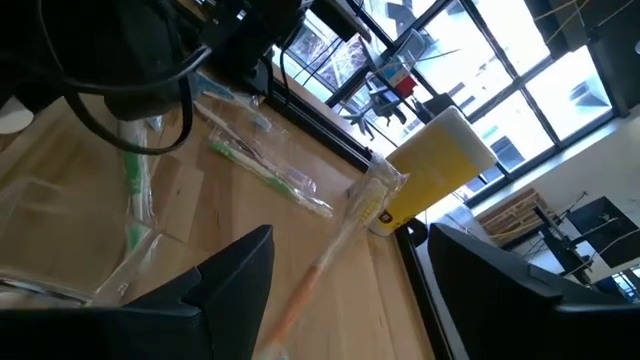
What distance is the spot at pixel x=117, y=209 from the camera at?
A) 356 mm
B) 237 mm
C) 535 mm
B
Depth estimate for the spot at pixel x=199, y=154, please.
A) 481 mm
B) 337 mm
B
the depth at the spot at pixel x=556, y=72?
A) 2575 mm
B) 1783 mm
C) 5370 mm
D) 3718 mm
D
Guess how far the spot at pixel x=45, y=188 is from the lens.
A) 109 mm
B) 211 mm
B
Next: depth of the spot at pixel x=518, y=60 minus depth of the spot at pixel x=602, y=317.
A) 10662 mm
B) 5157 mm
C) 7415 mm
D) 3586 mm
D
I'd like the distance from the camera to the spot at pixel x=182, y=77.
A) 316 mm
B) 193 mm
B
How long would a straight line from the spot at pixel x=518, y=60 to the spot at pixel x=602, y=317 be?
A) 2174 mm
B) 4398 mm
B
